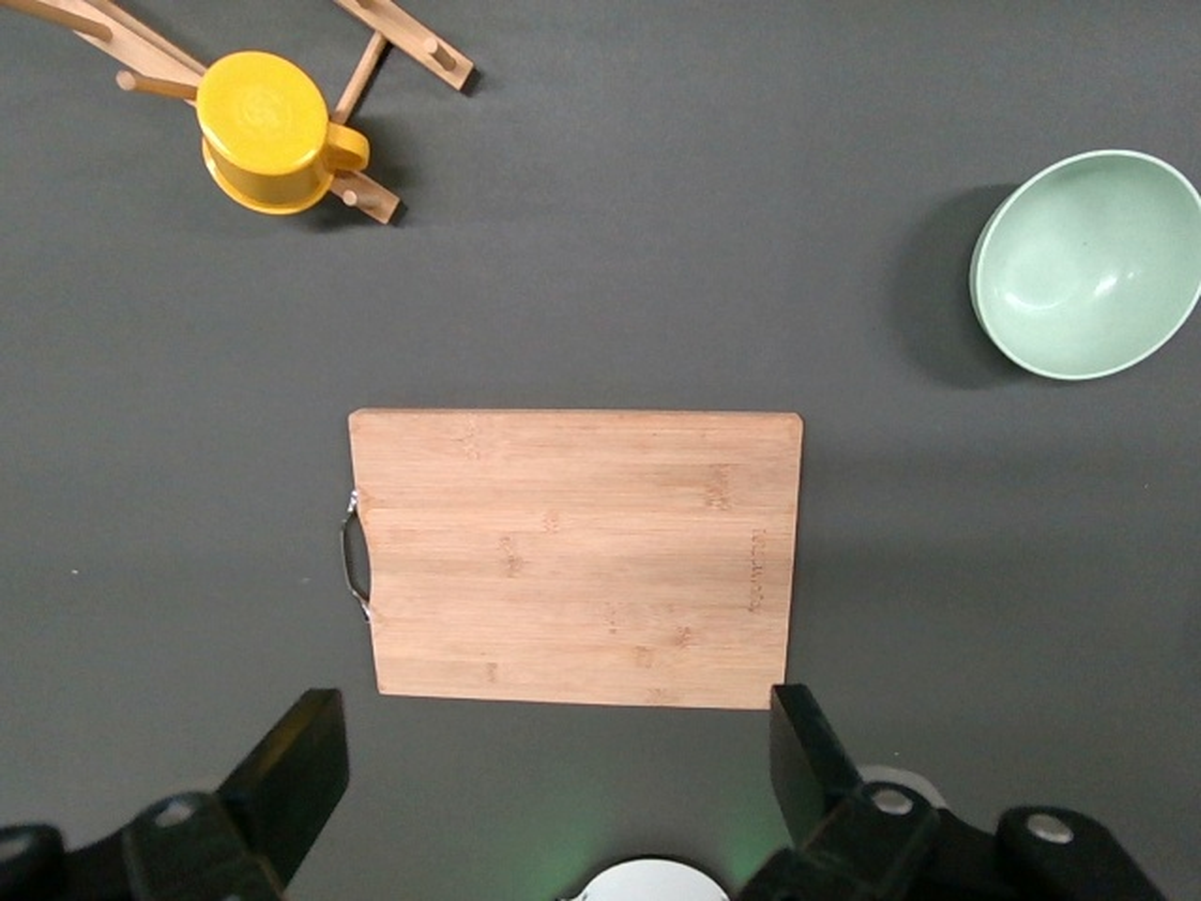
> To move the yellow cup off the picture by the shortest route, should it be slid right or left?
left
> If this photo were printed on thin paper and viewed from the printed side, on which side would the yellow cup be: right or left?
left
